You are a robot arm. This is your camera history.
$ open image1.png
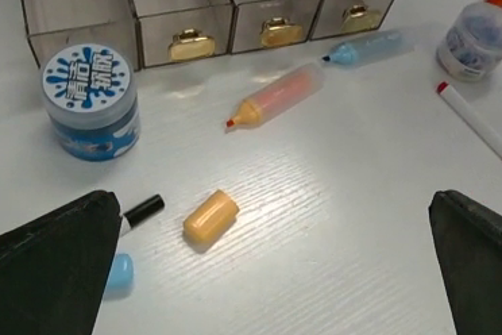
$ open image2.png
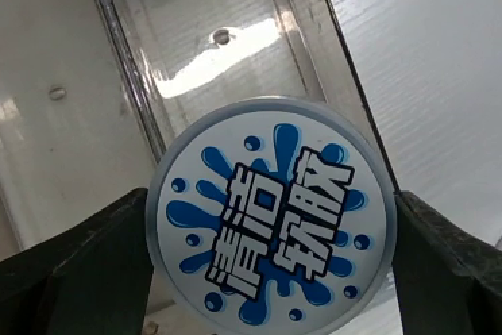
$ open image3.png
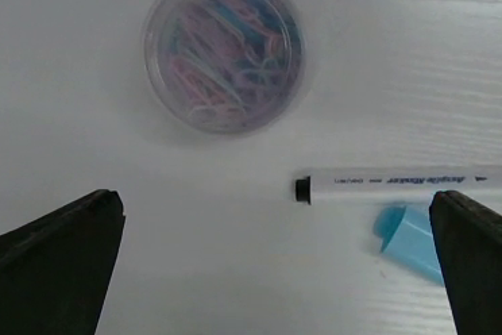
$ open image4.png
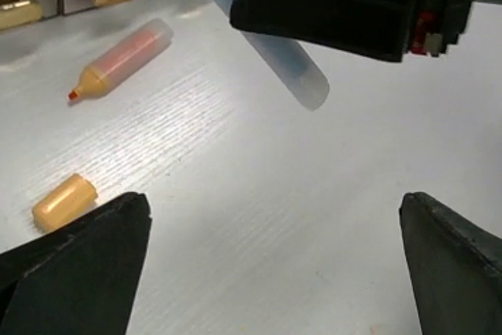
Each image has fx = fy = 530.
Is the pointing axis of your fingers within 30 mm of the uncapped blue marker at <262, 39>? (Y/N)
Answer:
N.
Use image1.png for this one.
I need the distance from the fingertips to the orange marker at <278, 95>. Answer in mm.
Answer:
About 312 mm straight-line.
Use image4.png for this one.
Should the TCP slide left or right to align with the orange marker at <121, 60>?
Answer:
Looks like left.
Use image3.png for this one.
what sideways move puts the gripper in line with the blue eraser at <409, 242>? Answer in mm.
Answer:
54 mm right, roughly.
